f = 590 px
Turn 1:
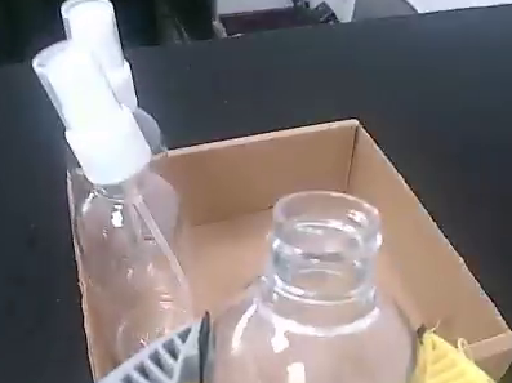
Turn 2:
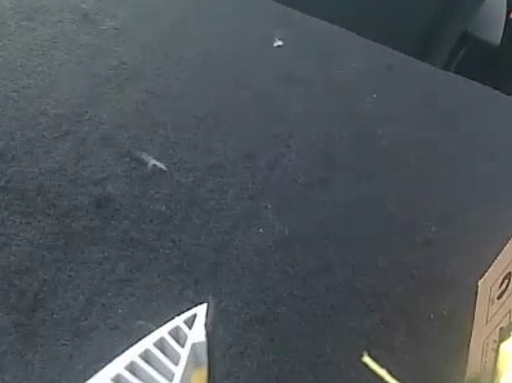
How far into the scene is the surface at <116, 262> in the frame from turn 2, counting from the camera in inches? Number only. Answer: 9.4
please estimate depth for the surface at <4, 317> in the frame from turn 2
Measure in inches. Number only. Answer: 8.3
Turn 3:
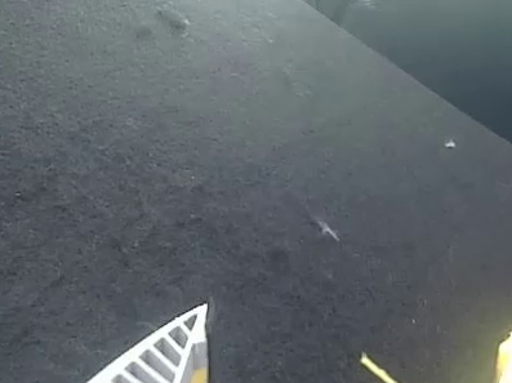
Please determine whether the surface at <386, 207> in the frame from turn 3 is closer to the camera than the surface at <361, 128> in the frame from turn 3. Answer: Yes.
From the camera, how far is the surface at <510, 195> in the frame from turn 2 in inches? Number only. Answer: 13.1
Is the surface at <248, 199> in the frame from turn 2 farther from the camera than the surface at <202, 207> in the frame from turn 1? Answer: No.
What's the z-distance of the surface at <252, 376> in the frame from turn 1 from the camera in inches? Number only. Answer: 4.1
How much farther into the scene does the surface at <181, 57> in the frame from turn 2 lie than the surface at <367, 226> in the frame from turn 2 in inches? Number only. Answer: 2.7
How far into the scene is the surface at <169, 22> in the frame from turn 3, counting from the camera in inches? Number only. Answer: 15.3
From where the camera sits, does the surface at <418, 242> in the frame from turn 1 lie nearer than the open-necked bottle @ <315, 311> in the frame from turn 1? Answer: No.
